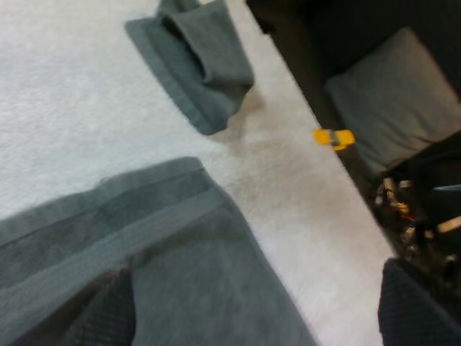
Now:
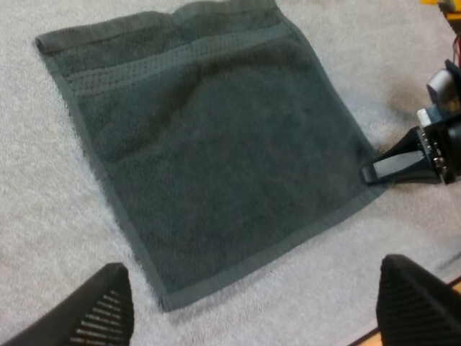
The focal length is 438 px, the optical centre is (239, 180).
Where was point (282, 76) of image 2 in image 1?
[215, 251]
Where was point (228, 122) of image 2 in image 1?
[169, 327]
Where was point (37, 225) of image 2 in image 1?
out of view
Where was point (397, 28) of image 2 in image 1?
[304, 174]
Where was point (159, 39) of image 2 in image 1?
[80, 229]
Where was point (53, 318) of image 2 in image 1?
on the gripper
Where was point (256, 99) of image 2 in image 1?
[195, 288]
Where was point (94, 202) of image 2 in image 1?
out of view
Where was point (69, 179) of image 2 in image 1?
out of view
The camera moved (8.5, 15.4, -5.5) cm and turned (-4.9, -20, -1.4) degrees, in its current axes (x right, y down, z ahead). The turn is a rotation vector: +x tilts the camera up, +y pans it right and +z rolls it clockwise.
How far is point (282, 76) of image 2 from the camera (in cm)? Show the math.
In image 1: (215, 251)
Lens distortion: small
Corrected for the turn = (215, 251) rotated by (4.9, 20, 1.4) degrees = (370, 216)
Disparity in y = 216 - 76 = 140 px
Pixels from centre = 216 - 180 = 36 px
Depth = (focal length * move down - pixels from centre * move ahead) / disparity = (438 * 15.4 - 36 * (-5.5)) / 140 = (6745.2 - (-198)) / 140 = 6943.2 / 140 = 49.6 cm
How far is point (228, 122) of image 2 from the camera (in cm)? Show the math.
In image 1: (169, 327)
Lens distortion: small
Corrected for the turn = (169, 327) rotated by (4.9, 20, 1.4) degrees = (320, 287)
Disparity in y = 287 - 122 = 165 px
Pixels from centre = 287 - 180 = 107 px
Depth = (focal length * move down - pixels from centre * move ahead) / disparity = (438 * 15.4 - 107 * (-5.5)) / 165 = (6745.2 - (-588.5)) / 165 = 7333.7 / 165 = 44.4 cm
